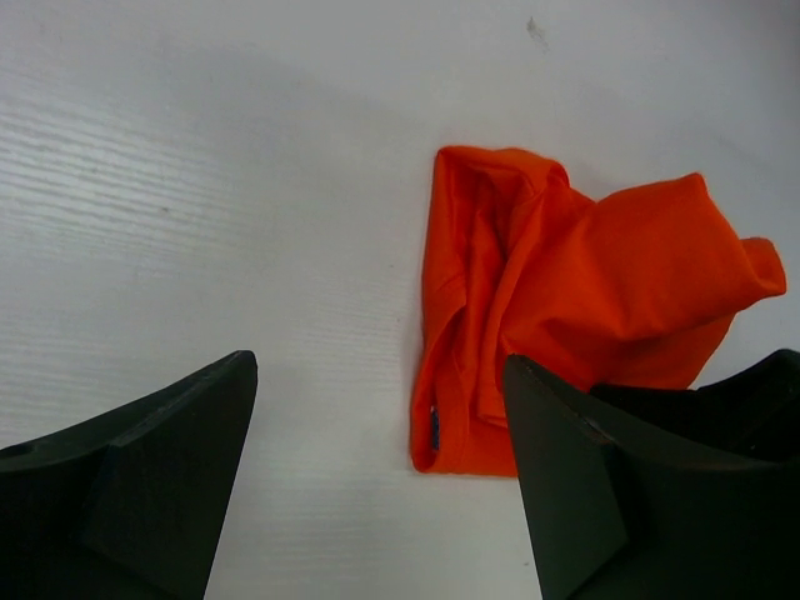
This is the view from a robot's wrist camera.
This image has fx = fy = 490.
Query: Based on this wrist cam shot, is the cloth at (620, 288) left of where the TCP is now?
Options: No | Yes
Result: No
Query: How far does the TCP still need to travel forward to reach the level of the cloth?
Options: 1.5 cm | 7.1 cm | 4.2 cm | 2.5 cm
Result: 7.1 cm
